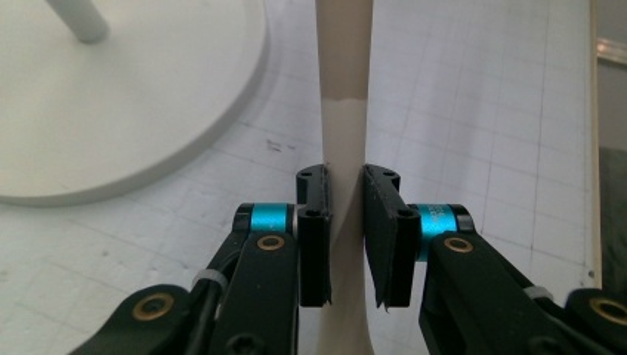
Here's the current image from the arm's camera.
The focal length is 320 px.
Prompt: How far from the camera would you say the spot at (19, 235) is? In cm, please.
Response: 15.4

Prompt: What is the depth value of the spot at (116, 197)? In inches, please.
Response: 6.4

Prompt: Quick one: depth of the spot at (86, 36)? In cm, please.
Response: 18.3

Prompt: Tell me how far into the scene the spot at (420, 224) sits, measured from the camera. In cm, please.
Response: 7.5

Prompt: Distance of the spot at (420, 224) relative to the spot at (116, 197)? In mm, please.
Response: 152

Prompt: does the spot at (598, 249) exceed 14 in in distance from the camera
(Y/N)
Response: N

